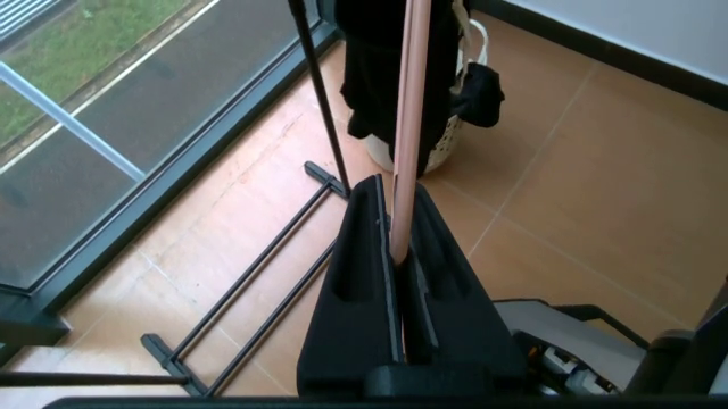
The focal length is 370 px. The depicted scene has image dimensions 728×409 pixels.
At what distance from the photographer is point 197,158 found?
1354 millimetres

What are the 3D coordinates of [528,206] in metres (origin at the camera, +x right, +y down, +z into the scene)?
(0.559, 0.007, 1.223)

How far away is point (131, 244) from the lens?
1.287m

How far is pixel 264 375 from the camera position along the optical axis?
1.067 meters

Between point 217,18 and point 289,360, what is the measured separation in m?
1.099

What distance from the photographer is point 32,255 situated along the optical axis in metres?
1.139

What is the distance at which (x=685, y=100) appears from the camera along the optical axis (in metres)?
1.330

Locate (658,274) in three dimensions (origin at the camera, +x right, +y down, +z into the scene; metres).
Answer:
(0.899, 0.212, 1.102)

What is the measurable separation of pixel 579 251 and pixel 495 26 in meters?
1.008

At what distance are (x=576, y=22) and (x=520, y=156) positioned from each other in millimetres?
591

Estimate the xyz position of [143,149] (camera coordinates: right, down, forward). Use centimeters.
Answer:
(-73.0, -18.6, 125.6)

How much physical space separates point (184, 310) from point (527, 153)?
1259mm

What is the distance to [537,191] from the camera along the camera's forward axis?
4.071ft

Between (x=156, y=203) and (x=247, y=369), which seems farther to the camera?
(x=156, y=203)

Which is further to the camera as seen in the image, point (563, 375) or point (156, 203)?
point (156, 203)

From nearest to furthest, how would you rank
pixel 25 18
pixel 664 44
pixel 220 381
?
1. pixel 25 18
2. pixel 220 381
3. pixel 664 44

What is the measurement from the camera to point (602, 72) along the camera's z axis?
1.420 m

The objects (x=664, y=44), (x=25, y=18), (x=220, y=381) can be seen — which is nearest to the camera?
(x=25, y=18)

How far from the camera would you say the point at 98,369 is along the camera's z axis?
1117 millimetres

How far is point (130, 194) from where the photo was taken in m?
1.301

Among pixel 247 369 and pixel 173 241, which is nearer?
pixel 247 369

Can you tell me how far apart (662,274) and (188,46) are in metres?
1.623

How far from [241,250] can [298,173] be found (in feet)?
1.101
